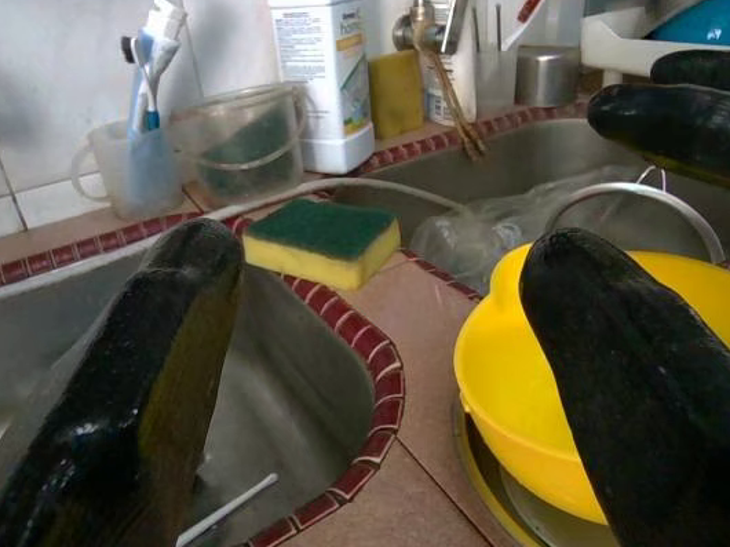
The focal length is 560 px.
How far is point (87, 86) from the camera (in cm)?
49.5
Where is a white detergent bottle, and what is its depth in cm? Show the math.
Pixel: (318, 44)
Endpoints: (277, 52), (366, 46)
Size in the image = √((366 - 277)² + (52 - 46)²) = 89 px
Real size ≈ 8.5 cm
Distance = focal length × real size / size in the image = 560 × 8.5 / 89 = 53.5 cm
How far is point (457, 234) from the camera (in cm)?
56.3
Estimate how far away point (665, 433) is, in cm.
6.3
